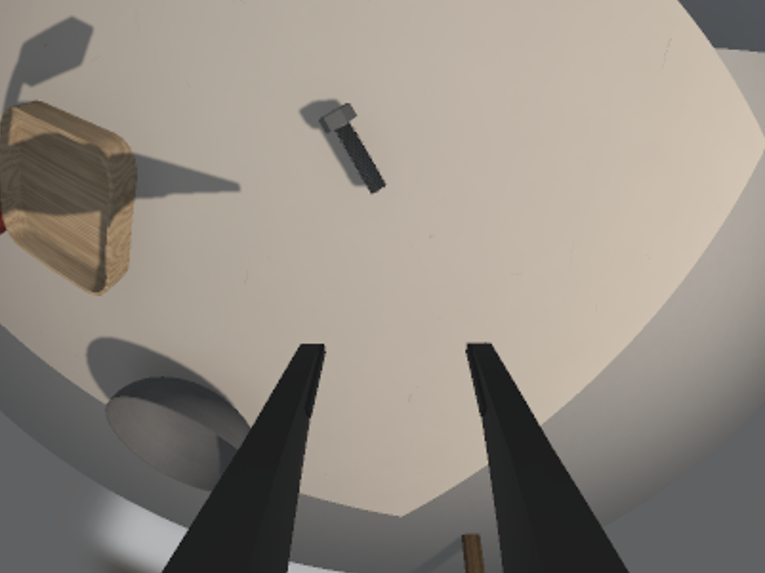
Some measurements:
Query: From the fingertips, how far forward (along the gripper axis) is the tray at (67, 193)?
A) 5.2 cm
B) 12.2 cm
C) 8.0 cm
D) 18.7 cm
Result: B
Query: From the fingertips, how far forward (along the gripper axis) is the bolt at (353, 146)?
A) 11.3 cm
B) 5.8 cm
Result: A
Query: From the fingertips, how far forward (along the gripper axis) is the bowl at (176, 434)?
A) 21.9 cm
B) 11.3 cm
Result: B
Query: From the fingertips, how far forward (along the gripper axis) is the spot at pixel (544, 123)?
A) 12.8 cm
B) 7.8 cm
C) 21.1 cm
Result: A
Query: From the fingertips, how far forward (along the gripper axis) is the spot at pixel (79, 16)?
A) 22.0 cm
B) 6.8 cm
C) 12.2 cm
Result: C
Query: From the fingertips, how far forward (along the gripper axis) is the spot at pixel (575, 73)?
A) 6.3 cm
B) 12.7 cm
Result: B
